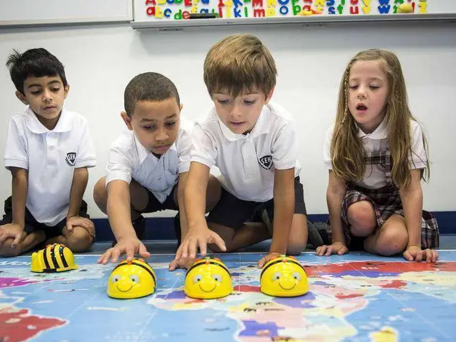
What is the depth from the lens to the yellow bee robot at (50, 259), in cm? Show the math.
Edge pixels: (31, 259), (74, 257)
True size across the view: about 12.9 cm
Size in the image = sqrt((74 - 31)^2 + (259 - 257)^2) = 43 px
Focal length: about 450 px
Depth = focal length * true size / size in the image = 450 * 12.9 / 43 = 135.0 cm
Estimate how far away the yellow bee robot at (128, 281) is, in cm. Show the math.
Edge pixels: (107, 282), (156, 281)
True size across the view: about 10.9 cm
Size in the image = sqrt((156 - 107)^2 + (282 - 281)^2) = 49 px
Depth = focal length * true size / size in the image = 450 * 10.9 / 49 = 100.1 cm
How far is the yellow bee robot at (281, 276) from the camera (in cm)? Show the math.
Edge pixels: (259, 277), (308, 277)
True size across the view: about 10.5 cm
Size in the image = 308 - 259 = 49 px
Depth = focal length * true size / size in the image = 450 * 10.5 / 49 = 96.4 cm
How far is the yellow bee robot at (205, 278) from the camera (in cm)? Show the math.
Edge pixels: (183, 286), (232, 286)
True size across the view: about 10.8 cm
Size in the image = 232 - 183 = 49 px
Depth = focal length * true size / size in the image = 450 * 10.8 / 49 = 99.2 cm
